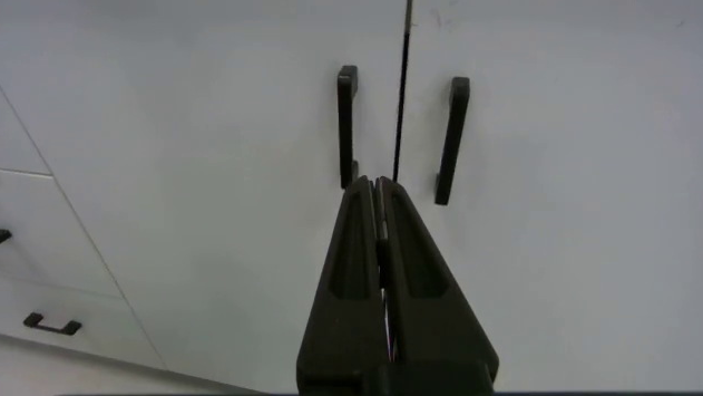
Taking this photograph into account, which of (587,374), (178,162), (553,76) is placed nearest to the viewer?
(553,76)

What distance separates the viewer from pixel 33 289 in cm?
62.9

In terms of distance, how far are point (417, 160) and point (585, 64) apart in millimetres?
138

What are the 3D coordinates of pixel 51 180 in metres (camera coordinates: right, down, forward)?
(-0.372, -0.022, 0.443)

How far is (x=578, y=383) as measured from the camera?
47.1 cm

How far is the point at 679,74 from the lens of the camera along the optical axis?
0.245 metres

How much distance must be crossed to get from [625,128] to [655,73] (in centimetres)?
4.2

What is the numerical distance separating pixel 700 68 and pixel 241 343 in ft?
2.039

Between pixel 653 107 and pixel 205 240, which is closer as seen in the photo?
pixel 653 107

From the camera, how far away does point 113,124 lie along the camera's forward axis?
362mm

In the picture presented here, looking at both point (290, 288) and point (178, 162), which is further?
point (290, 288)

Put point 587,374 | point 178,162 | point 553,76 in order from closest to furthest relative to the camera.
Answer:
point 553,76
point 178,162
point 587,374

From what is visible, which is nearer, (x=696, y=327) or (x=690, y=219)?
(x=690, y=219)

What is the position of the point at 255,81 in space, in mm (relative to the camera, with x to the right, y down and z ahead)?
(-80, -97, 302)

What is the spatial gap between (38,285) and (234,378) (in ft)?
1.240

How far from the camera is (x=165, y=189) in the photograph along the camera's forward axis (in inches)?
15.85

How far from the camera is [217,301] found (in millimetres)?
521

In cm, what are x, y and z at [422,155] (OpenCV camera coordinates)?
(6.1, -3.6, 31.4)

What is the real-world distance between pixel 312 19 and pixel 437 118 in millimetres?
121

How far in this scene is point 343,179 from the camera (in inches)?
12.45

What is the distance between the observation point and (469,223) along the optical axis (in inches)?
13.71

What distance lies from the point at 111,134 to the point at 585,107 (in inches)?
17.09

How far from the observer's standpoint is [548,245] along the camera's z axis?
0.348 m
